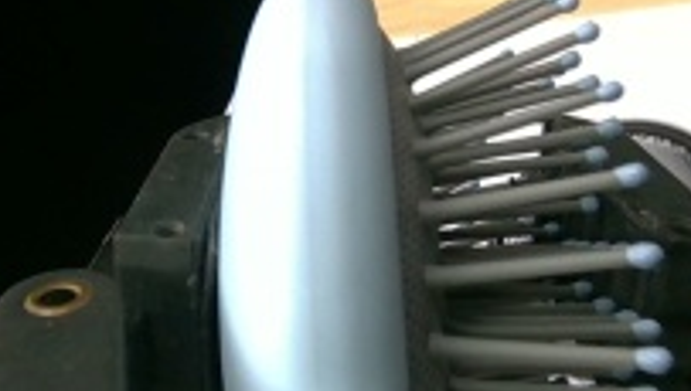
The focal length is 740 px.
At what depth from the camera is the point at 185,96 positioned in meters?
1.43

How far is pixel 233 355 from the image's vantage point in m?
0.07

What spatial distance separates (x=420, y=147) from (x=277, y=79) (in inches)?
0.78

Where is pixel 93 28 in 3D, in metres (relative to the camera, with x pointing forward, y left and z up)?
(1.259, 0.439, 0.291)

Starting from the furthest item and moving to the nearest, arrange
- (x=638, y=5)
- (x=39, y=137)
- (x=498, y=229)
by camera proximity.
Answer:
(x=39, y=137) > (x=638, y=5) > (x=498, y=229)

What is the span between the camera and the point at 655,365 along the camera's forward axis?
74mm

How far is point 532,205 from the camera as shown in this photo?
0.08 m

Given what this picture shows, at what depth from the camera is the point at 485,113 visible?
0.293ft

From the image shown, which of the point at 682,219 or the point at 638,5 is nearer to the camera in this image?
the point at 682,219

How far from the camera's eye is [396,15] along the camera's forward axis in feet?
1.91

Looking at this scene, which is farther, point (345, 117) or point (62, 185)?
point (62, 185)

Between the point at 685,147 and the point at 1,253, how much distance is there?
1.15 meters

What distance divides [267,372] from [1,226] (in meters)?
1.23

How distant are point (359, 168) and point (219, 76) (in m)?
1.47

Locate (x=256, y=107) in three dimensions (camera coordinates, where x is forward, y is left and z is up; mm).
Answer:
(76, 9, 9)

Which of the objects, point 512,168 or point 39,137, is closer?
point 512,168

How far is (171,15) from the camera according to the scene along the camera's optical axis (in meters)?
1.39

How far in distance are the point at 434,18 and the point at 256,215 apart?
0.50 m

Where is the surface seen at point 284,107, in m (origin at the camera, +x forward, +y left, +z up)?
(0.074, 0.006, 0.009)

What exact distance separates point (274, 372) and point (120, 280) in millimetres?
19

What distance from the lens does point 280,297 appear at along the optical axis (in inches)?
2.61

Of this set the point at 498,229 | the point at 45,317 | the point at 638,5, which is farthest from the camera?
the point at 638,5

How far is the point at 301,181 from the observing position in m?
0.07
